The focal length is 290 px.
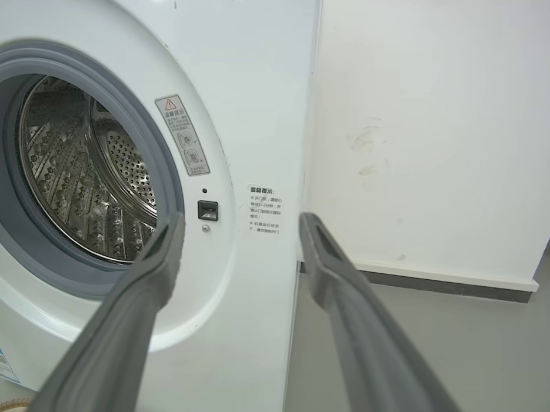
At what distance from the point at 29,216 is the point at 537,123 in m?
1.113

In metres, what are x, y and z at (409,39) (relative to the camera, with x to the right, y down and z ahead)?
(0.322, -0.401, 0.728)

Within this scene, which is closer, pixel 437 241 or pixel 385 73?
pixel 385 73

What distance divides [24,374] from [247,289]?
559mm

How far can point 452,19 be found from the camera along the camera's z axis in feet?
2.294

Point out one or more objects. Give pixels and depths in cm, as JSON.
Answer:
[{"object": "white wall", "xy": [422, 143], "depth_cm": 81.2}, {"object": "dark strip", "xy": [450, 288], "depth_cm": 93.9}]

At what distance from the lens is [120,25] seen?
24.3cm

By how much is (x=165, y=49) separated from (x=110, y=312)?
0.813 feet

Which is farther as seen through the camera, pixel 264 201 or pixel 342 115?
pixel 342 115

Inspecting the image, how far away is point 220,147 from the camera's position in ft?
0.900

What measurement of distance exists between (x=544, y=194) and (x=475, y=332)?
401 millimetres

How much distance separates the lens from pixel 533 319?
2.844 feet

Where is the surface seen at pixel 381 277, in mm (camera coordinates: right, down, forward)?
(335, 228, 967)

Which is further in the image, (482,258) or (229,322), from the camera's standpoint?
(482,258)

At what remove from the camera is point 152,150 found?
0.290 meters

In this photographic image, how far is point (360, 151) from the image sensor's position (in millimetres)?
846

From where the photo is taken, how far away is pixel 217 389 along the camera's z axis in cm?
40.1

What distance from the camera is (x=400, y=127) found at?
0.806 meters
